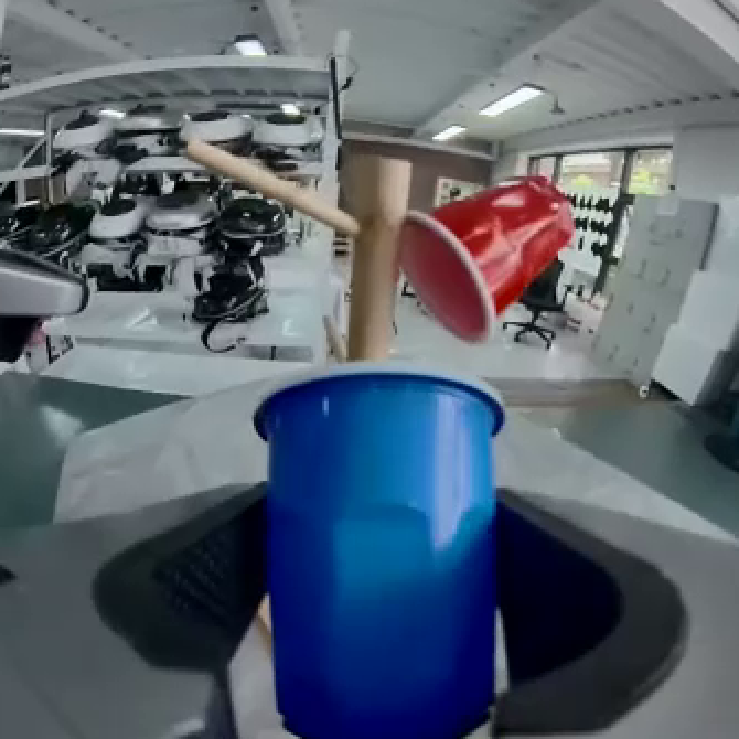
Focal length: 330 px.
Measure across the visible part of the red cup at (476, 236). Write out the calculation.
Physical span ≈ 5.2 cm
Edges: (442, 206), (530, 283)
Apparent span = √((530 − 442)² + (283 − 206)²) = 117 px
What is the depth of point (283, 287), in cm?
223.0
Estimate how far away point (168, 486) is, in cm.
33.2
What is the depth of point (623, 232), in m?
3.714
